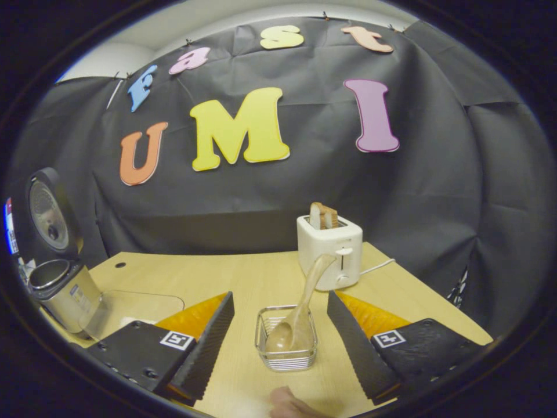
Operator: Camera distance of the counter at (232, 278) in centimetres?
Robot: 49.3
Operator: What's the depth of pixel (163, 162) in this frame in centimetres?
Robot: 65.9
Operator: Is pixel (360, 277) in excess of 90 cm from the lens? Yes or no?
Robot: no
